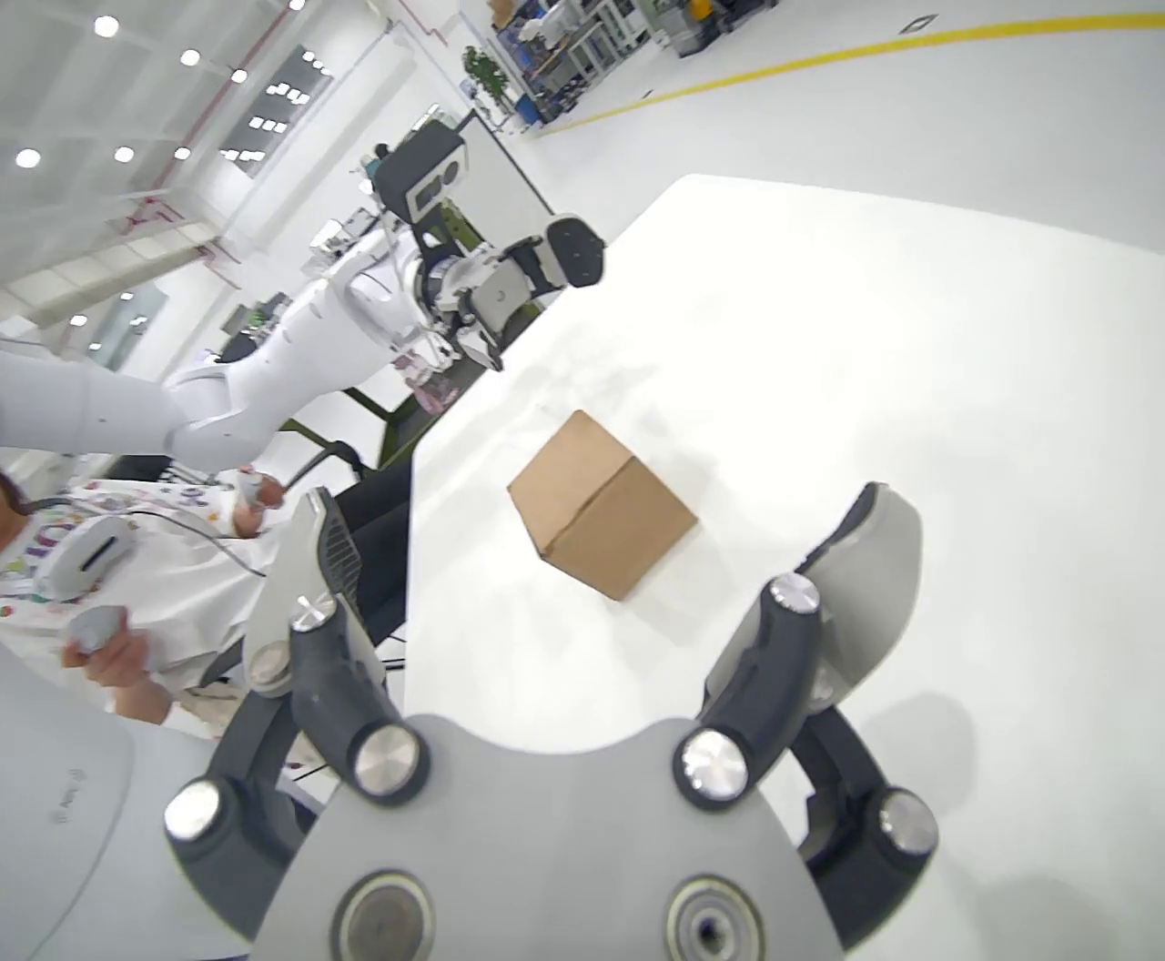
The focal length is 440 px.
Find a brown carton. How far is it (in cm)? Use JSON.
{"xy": [601, 519], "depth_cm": 26.5}
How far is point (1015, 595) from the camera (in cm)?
16.9
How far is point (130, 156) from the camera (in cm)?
427.0
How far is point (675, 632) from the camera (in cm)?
26.5
